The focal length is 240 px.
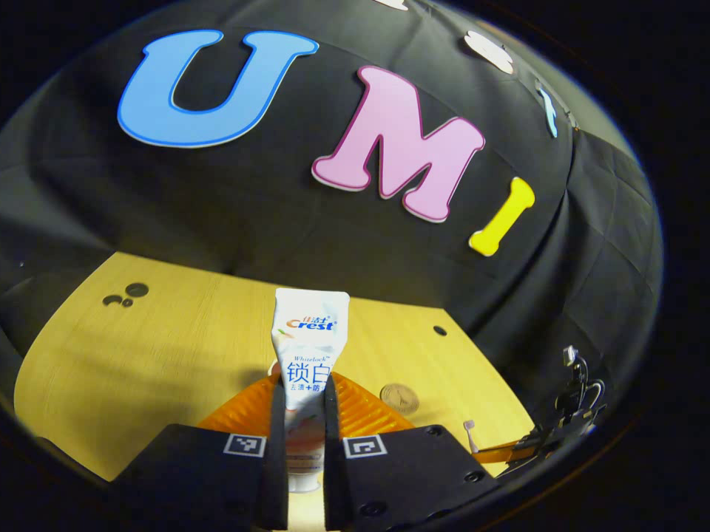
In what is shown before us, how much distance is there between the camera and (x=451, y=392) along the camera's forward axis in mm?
443

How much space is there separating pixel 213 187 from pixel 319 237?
0.793 ft

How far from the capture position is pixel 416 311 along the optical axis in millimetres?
732

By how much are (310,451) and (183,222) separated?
47.4 cm

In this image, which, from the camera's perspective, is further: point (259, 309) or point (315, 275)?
point (315, 275)

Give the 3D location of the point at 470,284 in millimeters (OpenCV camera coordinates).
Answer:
(403, 66, 749)

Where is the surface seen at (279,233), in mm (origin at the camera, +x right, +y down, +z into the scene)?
(-148, -76, 452)

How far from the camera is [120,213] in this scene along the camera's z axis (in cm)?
29.2

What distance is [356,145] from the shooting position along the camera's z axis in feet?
1.217

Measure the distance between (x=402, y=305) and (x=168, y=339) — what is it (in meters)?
0.639

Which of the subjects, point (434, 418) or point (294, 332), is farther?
point (434, 418)

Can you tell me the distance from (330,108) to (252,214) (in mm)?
268

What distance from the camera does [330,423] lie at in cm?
8.2

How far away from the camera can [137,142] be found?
222 mm

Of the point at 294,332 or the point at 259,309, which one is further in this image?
the point at 259,309

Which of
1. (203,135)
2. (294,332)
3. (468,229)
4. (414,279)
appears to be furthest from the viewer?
(414,279)

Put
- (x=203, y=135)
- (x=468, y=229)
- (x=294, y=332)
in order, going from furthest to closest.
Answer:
1. (x=468, y=229)
2. (x=203, y=135)
3. (x=294, y=332)

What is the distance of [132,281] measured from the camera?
1.097 feet

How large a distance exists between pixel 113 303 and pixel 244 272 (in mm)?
311

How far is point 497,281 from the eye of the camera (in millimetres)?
795

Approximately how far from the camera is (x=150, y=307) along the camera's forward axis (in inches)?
12.43

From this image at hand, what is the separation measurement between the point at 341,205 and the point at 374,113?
214mm

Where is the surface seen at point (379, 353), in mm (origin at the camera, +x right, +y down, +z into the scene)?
(61, 217, 490)
